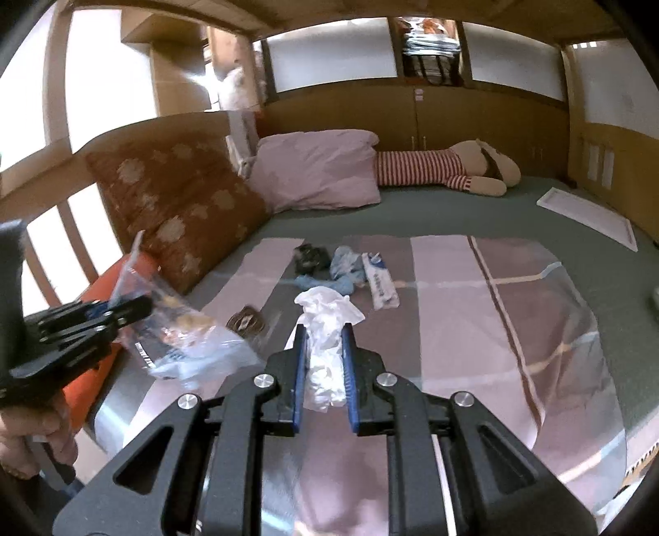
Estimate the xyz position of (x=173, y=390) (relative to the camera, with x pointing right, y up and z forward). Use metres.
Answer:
(-0.233, -0.186, 0.302)

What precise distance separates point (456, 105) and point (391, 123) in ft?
1.257

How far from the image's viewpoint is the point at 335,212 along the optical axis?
815mm

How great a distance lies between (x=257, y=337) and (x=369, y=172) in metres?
0.755

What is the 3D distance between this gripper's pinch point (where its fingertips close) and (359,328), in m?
0.264

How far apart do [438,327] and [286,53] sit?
157.3 centimetres

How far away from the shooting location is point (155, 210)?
1.652 ft

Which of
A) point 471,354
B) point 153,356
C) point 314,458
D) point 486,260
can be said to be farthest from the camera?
point 486,260

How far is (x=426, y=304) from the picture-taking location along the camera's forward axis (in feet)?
1.312

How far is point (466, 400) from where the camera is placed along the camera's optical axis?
6.2 cm

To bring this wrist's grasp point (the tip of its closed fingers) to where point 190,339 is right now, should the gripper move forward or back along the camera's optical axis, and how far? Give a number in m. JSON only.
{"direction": "forward", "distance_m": 0.047}

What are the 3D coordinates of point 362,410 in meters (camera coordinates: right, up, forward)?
(0.011, -0.044, 0.069)

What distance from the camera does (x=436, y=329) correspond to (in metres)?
0.352

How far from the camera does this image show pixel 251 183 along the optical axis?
88.2 centimetres

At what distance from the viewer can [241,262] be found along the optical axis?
610 mm

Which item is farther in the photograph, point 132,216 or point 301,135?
point 301,135

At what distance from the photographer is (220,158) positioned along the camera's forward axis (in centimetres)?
73.3

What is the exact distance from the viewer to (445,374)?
0.283 metres

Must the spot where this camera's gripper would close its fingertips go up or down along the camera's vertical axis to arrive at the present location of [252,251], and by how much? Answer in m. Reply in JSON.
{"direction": "up", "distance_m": 0.082}

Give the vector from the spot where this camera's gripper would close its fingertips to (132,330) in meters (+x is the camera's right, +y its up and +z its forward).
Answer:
(-0.165, -0.016, 0.033)

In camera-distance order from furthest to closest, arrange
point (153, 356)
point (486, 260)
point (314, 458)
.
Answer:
point (486, 260) → point (314, 458) → point (153, 356)

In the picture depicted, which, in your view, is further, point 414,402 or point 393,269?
point 393,269

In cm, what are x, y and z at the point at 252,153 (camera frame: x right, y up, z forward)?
(-36.5, 56.5, 112.5)

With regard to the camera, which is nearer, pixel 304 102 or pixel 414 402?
pixel 414 402

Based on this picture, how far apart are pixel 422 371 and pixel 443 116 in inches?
50.82

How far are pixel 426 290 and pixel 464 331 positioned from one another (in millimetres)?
113

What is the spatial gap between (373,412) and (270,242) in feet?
2.138
